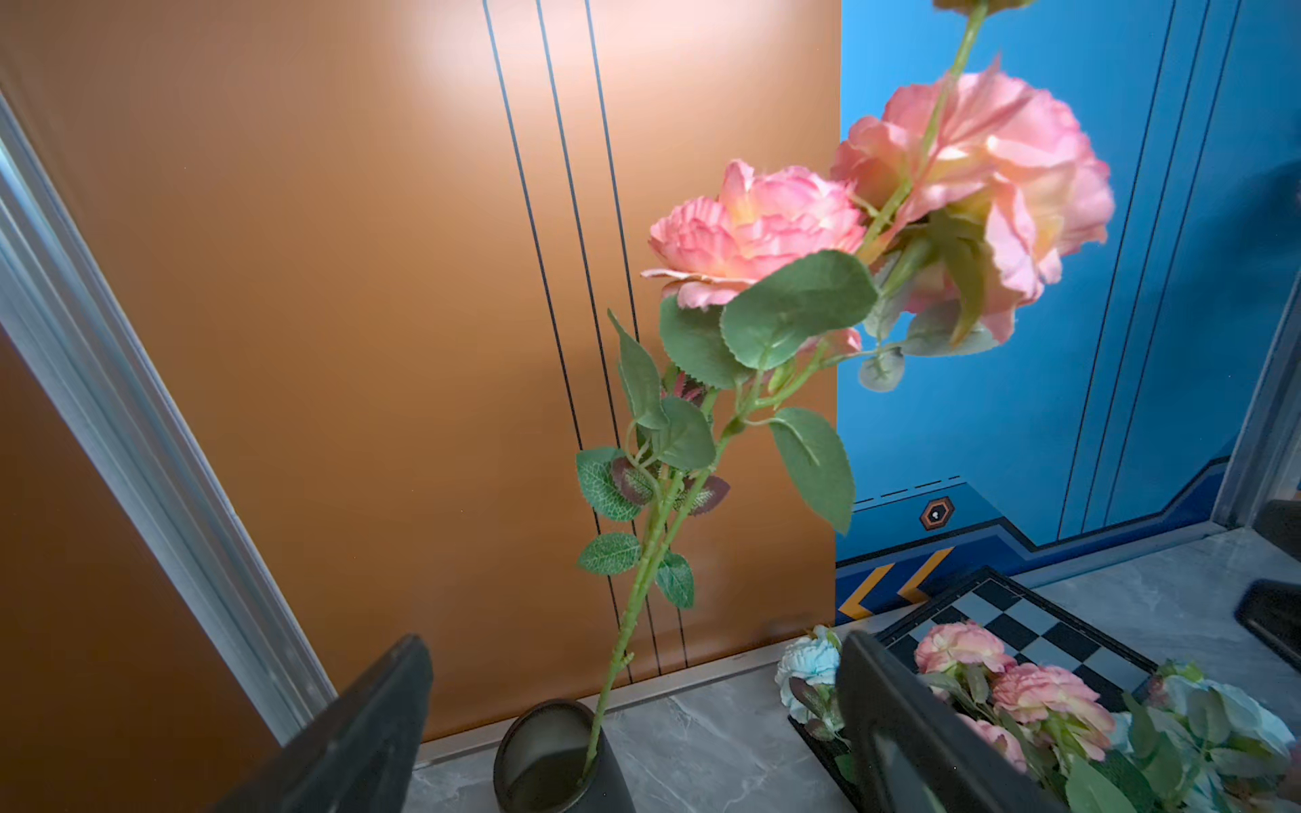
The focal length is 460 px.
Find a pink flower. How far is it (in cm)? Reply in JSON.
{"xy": [783, 215], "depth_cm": 12.6}
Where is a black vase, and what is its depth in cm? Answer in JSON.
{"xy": [544, 743], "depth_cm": 29.6}
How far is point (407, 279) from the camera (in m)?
0.38
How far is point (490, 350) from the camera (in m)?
0.41
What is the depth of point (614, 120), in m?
0.36
